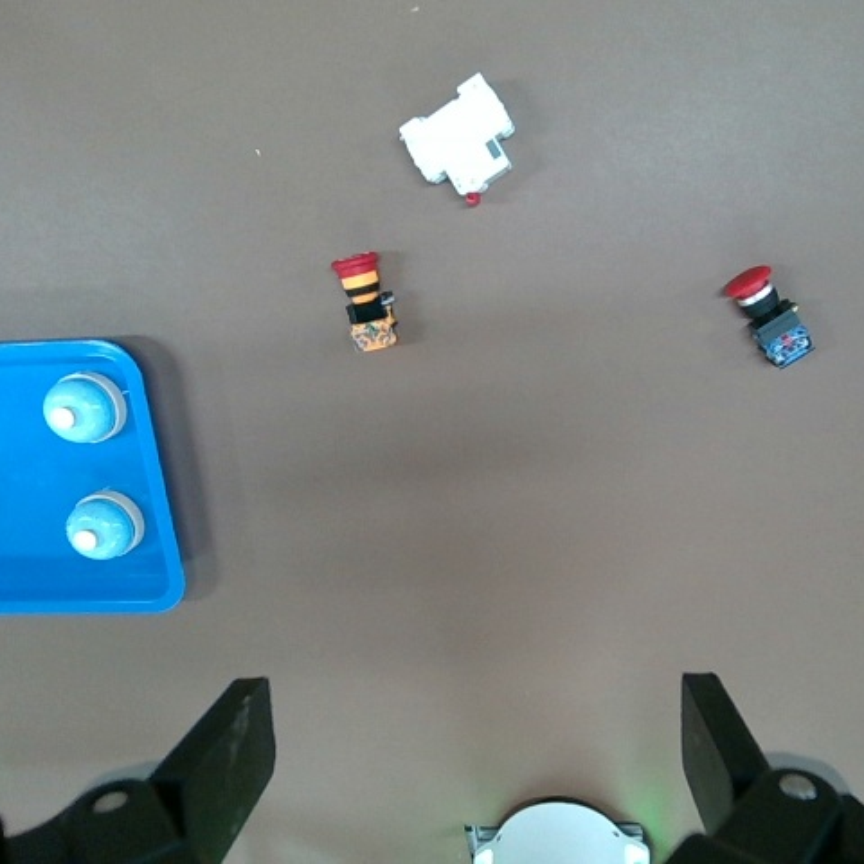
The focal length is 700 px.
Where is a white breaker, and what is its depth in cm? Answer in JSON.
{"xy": [452, 143], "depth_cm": 51.8}
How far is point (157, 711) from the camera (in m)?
0.738
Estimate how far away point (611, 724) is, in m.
0.700
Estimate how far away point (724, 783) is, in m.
0.116
